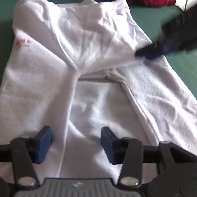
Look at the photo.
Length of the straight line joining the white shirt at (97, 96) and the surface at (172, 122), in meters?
0.091m
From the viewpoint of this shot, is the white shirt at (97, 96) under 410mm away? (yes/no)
yes
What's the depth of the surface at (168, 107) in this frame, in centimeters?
19.6cm
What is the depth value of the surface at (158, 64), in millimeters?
244mm
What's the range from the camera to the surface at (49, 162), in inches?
5.4in
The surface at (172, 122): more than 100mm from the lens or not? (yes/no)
yes
